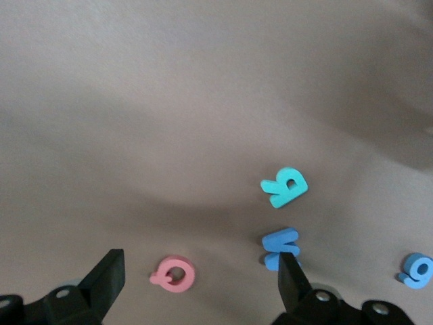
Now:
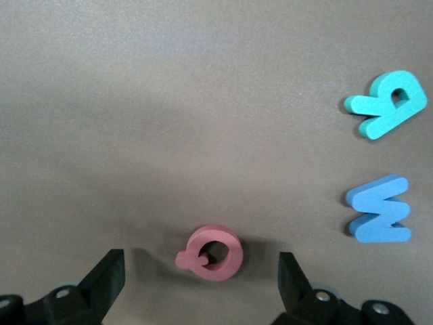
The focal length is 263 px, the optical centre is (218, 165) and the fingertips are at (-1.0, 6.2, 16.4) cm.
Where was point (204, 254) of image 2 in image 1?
[169, 275]
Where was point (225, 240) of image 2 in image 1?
[183, 266]
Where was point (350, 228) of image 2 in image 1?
[263, 260]
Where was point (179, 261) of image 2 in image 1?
[152, 278]
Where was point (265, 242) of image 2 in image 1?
[209, 268]
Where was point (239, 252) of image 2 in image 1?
[192, 274]
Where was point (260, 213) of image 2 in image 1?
[205, 249]
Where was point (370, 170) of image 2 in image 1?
[274, 225]
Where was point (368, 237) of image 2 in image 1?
[274, 267]
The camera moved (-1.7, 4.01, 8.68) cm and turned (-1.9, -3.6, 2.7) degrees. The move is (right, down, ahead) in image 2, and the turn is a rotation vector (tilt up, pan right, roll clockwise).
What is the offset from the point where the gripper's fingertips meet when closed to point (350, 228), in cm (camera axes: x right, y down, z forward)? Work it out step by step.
Match in image 1: (263, 260)
Lens distortion: small
With the camera's turn undone = (263, 260) rotated by (1.9, 3.6, -2.7) degrees = (284, 249)
Parallax in x = 284 - 350 = -66 px
Pixels from centre = 284 - 218 = 66 px
Depth = (focal length × move right - pixels from centre × move ahead) / parallax = (263 × (-1.7) - 66 × 8.68) / (-66) = (-447.1 - 572.88) / (-66) = -1019.98 / (-66) = 15.5 cm
Right of the camera = (x - centre x) × depth / focal length = (350 - 218) × 15.5 / 263 = 7.8 cm
Down from the camera = (y - centre y) × depth / focal length = (228 - 165) × 15.5 / 263 = 3.7 cm
Offset = (right, down, depth) - fingertips = (7.8, 3.7, 15.5) - (-1.0, 6.2, 16.4) = (8.8, -2.5, -0.9) cm
Would closing now pinch that exact spot? no
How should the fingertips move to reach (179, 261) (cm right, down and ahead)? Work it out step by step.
Match in image 1: (152, 278)
Lens distortion: small
With the camera's turn undone = (152, 278) rotated by (1.9, 3.6, -2.7) degrees = (175, 269)
Parallax in y = 269 - 261 = 8 px, too small to triangulate
Estimated depth ≈ 14.9 cm
Right of the camera = (x - centre x) × depth / focal length = (179 - 218) × 14.9 / 263 = -2.2 cm
Down from the camera = (y - centre y) × depth / focal length = (261 - 165) × 14.9 / 263 = 5.4 cm
Offset = (right, down, depth) - fingertips = (-2.2, 5.4, 14.9) - (-1.0, 6.2, 16.4) = (-1.2, -0.8, -1.5) cm
Would closing now pinch that exact spot? yes
